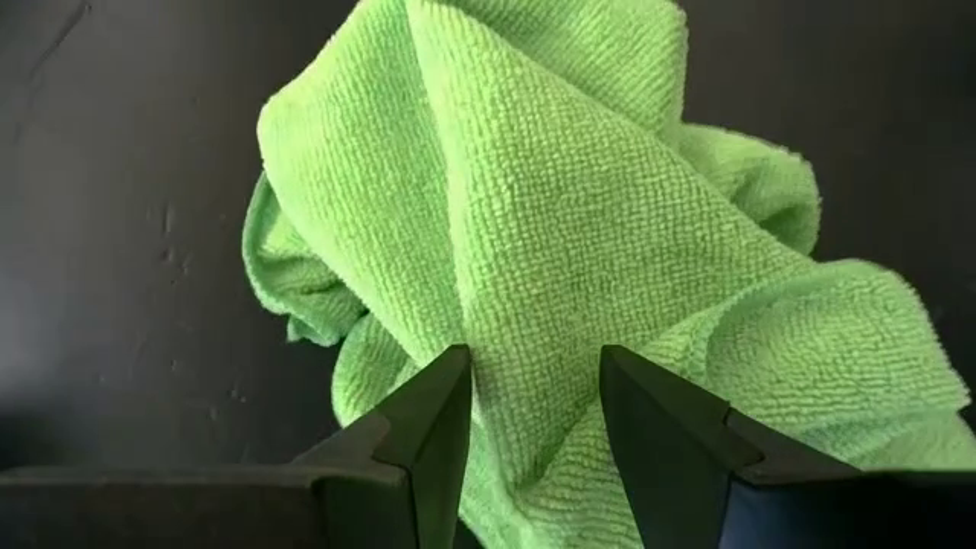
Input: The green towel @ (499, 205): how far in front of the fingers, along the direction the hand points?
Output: About 0.9 cm along the axis.
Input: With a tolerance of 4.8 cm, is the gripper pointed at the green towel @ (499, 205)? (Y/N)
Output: Y
